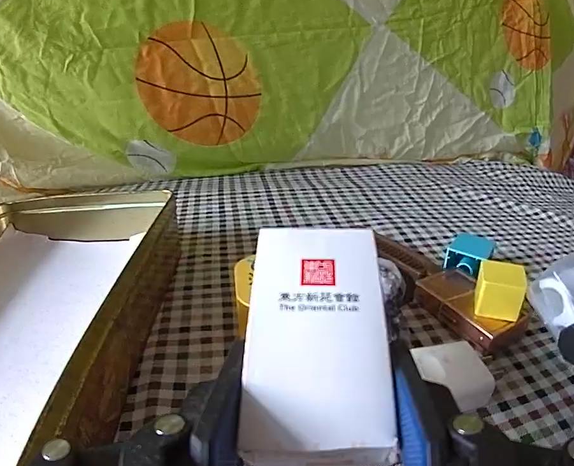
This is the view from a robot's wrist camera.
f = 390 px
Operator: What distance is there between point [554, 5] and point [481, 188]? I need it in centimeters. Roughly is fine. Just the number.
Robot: 44
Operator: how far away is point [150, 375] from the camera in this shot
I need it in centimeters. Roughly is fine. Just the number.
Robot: 19
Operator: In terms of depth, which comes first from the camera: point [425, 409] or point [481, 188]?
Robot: point [425, 409]
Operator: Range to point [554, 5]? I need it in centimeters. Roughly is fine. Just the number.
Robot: 51
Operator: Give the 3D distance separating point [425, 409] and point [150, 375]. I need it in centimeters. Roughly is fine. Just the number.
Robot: 16
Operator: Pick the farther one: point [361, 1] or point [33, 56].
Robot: point [361, 1]
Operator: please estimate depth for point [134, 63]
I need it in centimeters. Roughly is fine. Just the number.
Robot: 40
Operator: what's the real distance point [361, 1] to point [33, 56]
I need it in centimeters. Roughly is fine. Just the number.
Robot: 42
